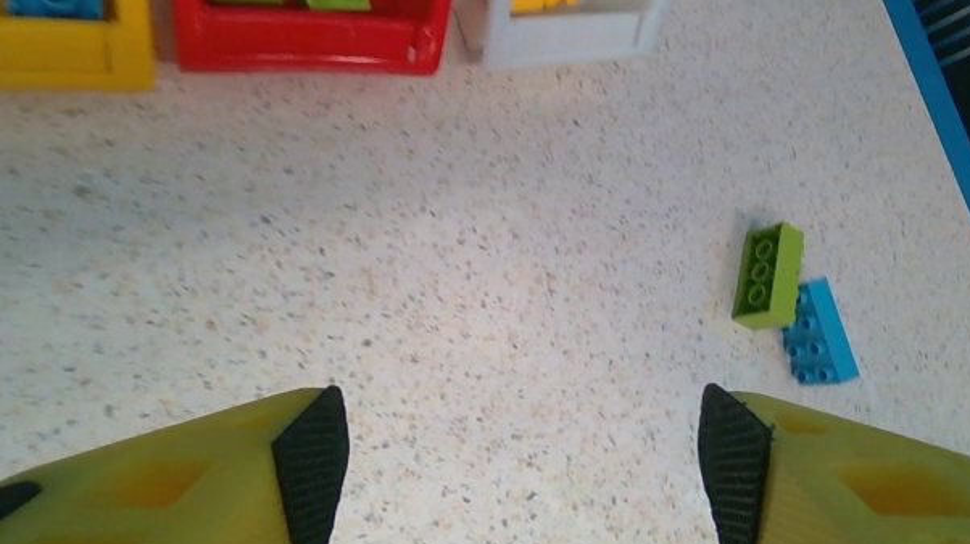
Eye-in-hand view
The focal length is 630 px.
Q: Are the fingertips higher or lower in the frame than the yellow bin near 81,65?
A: Lower.
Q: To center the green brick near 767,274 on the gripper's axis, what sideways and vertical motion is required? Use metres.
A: Right 0.149 m, down 0.147 m.
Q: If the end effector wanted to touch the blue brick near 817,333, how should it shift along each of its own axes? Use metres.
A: Right 0.181 m, down 0.181 m, forward 0.240 m.
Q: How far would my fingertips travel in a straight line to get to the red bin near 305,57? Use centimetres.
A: 23.8 cm.
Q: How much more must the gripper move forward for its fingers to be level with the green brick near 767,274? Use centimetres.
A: 25.5 cm.
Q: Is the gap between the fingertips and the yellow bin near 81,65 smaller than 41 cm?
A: Yep.
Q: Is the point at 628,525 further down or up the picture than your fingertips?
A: Down.
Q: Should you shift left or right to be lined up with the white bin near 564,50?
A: Right.
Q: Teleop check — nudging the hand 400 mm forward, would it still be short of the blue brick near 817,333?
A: Nope.
